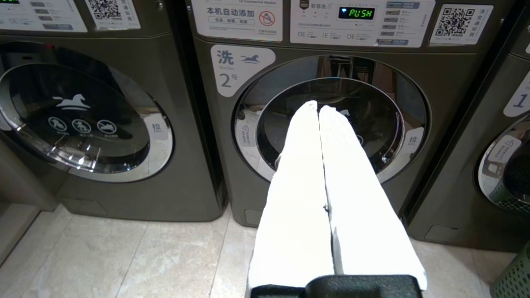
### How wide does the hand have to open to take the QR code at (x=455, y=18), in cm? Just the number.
6.5

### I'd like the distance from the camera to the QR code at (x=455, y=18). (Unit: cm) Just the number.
64.3

